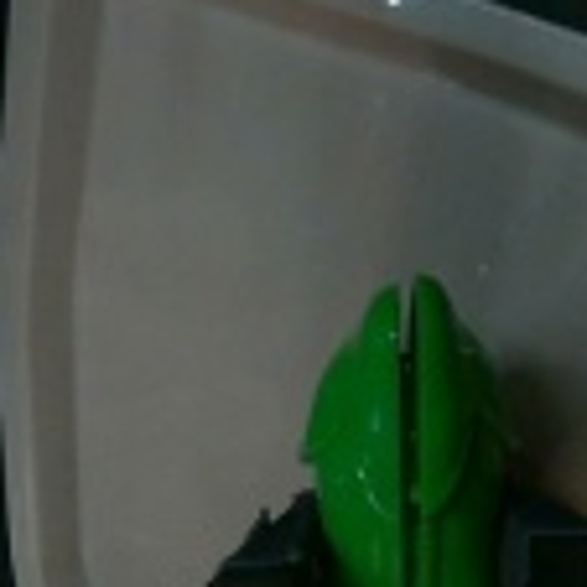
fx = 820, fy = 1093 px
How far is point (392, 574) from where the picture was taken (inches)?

4.4in.

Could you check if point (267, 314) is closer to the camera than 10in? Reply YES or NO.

YES.

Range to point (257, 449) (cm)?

19.5cm.

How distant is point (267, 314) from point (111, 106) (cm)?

5.4cm.

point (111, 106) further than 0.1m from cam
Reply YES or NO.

YES.

